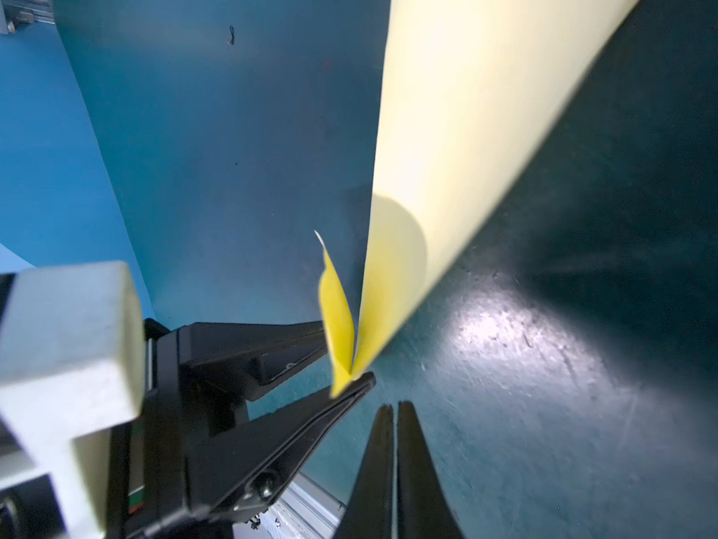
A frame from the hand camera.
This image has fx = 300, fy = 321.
[request] Is the surface at (606, 444) more than 5 cm from where the picture was taken? True or false?
[reply] true
[request] Is the surface at (32, 34) more than 43 cm from where the picture was taken? True or false?
[reply] true
[request] Is the surface at (142, 36) more than 20 cm from where the picture was taken? True or false?
[reply] true
[request] Is the surface at (137, 517) more than 20 cm from where the picture was taken? True or false?
[reply] false
[request] Is the surface at (57, 222) more than 30 cm from where the picture was taken? True or false?
[reply] true
[request] Is the surface at (220, 258) more than 69 cm from where the picture was taken? True or false?
[reply] false
[request] Quick one: depth of the surface at (278, 215)? A rough figure will do.
[reply] 21 cm
